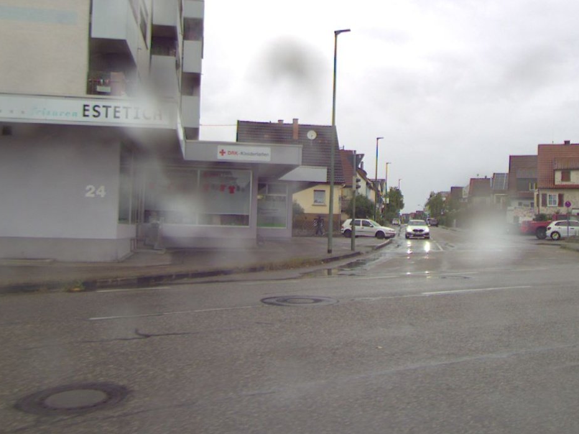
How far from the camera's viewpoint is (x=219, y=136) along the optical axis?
23.0 metres

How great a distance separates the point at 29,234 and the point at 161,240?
7.82 metres

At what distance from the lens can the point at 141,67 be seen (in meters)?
22.4

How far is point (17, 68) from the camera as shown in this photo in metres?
16.4

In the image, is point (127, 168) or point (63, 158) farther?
point (127, 168)

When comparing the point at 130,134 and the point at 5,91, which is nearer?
the point at 5,91

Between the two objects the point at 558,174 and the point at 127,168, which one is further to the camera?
the point at 558,174

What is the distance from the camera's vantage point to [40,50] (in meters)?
16.5

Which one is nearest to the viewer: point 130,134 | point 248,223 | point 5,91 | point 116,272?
point 116,272

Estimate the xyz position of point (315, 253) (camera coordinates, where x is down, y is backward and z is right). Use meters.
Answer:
(1.13, -19.66, 0.83)

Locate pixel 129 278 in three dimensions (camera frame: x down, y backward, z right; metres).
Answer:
(1.27, -13.24, -3.44)

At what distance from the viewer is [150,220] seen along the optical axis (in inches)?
940

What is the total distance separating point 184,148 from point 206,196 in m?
2.40

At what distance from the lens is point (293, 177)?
35381mm

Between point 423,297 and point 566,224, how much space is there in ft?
132

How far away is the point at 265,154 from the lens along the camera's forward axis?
76.2 feet

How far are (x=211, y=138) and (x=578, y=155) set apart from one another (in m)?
57.6

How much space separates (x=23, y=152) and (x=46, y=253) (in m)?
2.71

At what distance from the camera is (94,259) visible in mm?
15932

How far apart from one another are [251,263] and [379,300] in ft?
23.4

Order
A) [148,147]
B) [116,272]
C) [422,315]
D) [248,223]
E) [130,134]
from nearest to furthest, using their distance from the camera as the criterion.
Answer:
[422,315] → [116,272] → [130,134] → [148,147] → [248,223]

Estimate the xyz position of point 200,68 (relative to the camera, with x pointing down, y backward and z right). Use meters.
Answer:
(-8.09, -34.64, -5.04)

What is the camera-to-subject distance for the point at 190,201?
24380 mm
